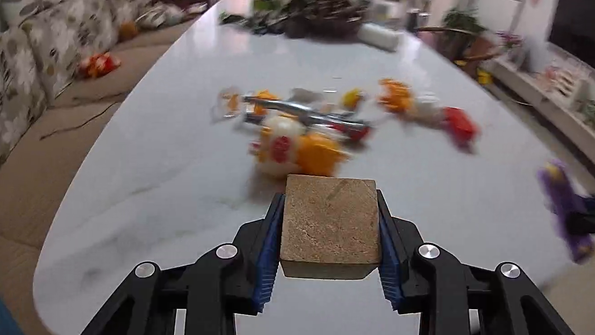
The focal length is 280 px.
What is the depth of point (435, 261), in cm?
6.9
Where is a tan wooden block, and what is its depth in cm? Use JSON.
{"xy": [329, 226], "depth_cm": 9.0}
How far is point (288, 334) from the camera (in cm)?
16.2
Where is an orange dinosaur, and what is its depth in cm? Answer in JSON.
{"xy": [395, 98], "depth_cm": 45.4}
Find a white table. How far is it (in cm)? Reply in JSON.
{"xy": [169, 165], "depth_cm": 28.1}
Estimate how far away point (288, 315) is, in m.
0.175
